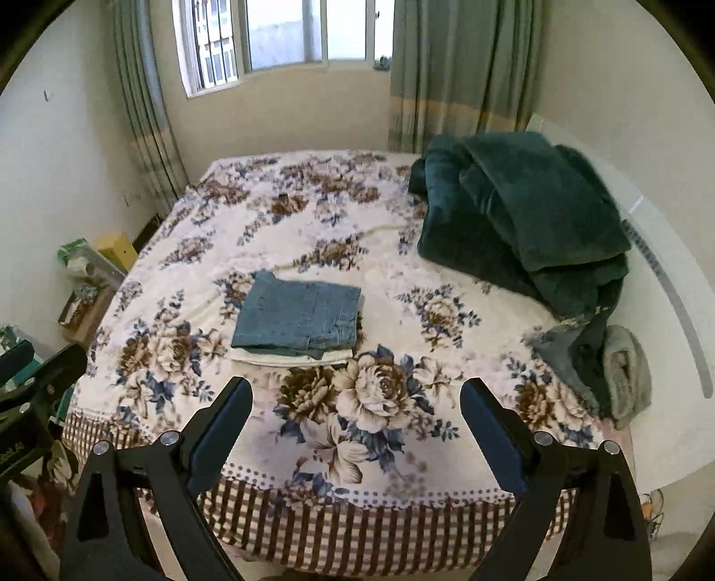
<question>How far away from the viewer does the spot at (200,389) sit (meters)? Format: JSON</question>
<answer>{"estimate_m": 0.586}</answer>
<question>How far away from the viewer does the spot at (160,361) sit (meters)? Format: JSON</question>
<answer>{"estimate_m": 0.621}</answer>
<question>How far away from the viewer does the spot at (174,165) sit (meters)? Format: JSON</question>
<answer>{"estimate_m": 1.549}</answer>
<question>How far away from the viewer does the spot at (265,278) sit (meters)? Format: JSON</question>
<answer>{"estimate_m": 0.718}</answer>
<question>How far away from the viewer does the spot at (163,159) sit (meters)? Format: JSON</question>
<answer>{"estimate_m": 1.469}</answer>
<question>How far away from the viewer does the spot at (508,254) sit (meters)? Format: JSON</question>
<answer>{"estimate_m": 0.729}</answer>
